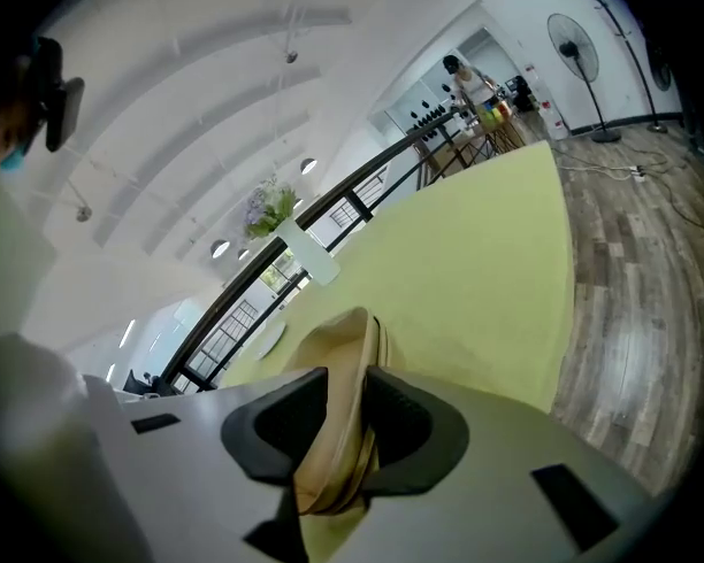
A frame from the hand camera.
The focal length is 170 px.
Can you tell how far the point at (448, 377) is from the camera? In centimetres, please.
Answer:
12.8
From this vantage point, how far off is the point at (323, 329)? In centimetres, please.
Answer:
18.8
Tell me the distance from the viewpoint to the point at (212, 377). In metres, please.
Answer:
0.733
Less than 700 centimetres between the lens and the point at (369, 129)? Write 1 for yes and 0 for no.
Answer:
1
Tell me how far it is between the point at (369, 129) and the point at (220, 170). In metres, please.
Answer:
3.749
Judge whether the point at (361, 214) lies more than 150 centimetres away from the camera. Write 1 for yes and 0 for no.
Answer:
0
